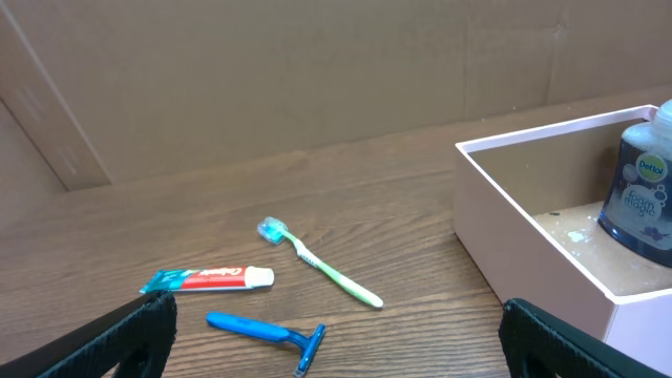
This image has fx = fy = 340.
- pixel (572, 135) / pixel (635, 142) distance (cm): 4.8
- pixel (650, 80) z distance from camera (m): 0.591
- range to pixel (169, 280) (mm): 359
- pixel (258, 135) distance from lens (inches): 23.9
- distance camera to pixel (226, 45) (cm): 52.4
